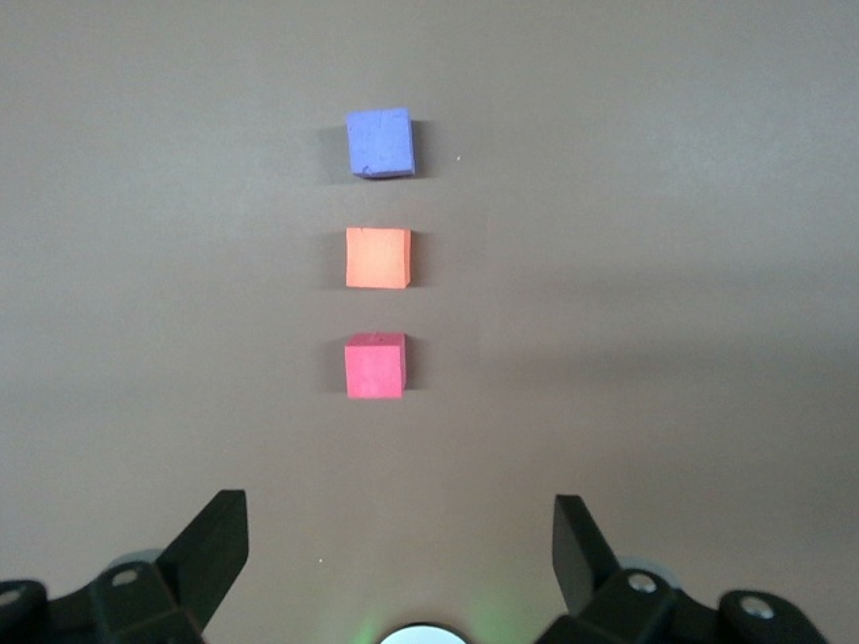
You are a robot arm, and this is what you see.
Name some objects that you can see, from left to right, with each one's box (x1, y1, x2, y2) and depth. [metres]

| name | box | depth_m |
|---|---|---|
| pink cube | [345, 333, 407, 398] | 0.563 |
| blue cube | [346, 107, 416, 178] | 0.516 |
| orange cube | [346, 227, 411, 288] | 0.538 |

